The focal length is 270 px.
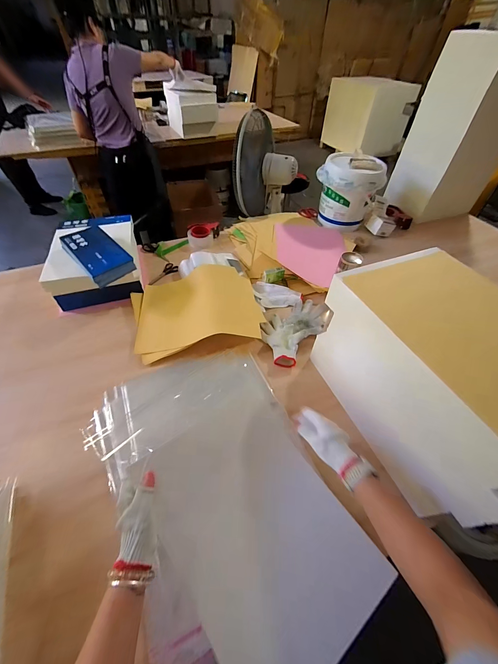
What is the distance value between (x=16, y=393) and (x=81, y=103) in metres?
1.629

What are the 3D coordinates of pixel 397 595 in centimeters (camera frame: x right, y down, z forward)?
(29.2, 52.0, 52.7)

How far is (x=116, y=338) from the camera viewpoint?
32.65 inches

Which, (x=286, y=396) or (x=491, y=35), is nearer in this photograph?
(x=286, y=396)

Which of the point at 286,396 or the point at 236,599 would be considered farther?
the point at 286,396

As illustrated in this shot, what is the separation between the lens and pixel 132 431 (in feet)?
2.017

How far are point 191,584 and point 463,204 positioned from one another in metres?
1.846

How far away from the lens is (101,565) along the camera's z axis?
0.483m

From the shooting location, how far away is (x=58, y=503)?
0.536 metres

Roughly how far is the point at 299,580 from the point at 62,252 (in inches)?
40.63

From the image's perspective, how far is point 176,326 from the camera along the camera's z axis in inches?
30.84

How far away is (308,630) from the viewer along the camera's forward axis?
42.7 cm

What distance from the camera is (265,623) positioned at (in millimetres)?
439

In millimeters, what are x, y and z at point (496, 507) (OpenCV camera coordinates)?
(344, 244, 372)

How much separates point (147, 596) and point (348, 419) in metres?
0.511

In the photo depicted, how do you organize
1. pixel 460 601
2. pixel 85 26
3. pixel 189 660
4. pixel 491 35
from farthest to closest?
pixel 85 26
pixel 491 35
pixel 189 660
pixel 460 601

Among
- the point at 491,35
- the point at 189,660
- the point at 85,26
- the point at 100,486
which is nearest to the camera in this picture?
the point at 189,660

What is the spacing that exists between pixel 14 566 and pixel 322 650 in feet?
1.731

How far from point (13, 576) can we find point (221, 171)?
9.221 ft

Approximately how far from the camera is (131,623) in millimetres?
357

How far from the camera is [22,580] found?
451 mm

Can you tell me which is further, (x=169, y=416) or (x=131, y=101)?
(x=131, y=101)

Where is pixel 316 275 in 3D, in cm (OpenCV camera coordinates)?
(27.7, -23.1, 109.0)
